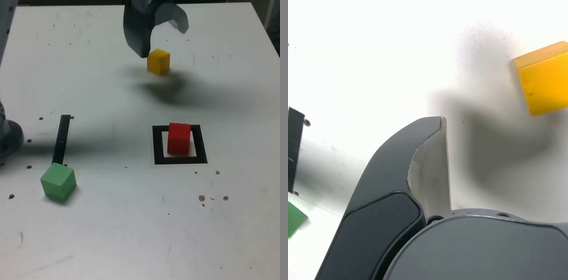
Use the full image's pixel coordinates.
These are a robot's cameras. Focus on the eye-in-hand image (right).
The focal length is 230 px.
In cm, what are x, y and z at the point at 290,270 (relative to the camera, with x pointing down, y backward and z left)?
(27.1, -49.0, 28.6)

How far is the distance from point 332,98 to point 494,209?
23.1 centimetres

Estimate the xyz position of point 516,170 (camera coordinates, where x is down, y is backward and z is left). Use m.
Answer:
(0.034, -0.245, -0.098)

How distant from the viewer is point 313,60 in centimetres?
23.6

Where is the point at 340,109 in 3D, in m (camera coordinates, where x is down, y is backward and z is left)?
(-0.034, -0.258, 0.096)

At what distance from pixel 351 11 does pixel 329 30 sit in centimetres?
2.9

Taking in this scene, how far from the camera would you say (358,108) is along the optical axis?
252mm

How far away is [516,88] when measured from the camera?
20.2cm

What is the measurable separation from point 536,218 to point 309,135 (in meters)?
0.299

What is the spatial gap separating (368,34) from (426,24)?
0.180 ft

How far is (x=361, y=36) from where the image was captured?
0.697 ft

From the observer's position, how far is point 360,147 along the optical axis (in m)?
0.280

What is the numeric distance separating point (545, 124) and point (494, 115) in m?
0.050

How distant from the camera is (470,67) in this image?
0.666 feet

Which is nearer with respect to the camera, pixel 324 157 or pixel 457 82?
pixel 457 82

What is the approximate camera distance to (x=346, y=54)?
0.224 m

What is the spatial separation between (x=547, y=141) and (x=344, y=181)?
257 millimetres

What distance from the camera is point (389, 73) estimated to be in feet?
0.735

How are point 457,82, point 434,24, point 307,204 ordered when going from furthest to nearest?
point 307,204, point 457,82, point 434,24

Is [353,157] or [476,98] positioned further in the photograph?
[353,157]

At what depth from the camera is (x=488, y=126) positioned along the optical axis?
0.228m

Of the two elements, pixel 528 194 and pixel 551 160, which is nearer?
pixel 551 160

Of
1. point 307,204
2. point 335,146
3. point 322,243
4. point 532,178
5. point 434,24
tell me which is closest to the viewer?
point 434,24
